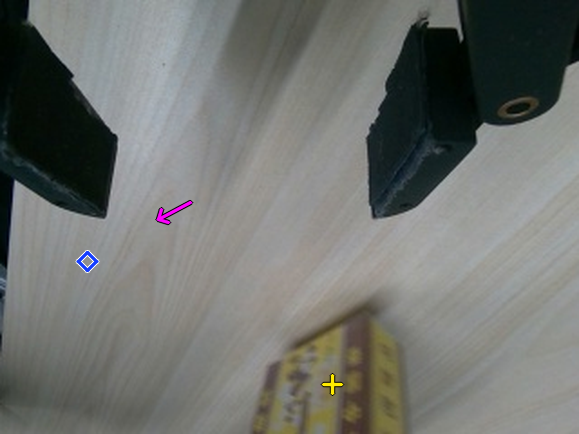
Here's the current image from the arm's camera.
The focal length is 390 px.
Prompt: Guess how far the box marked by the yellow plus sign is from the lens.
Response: approximately 0.147 m

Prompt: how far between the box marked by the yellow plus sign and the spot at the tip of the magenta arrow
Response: approximately 0.098 m

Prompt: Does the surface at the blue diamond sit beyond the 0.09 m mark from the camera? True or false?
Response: true

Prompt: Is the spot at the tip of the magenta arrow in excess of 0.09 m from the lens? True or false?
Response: true

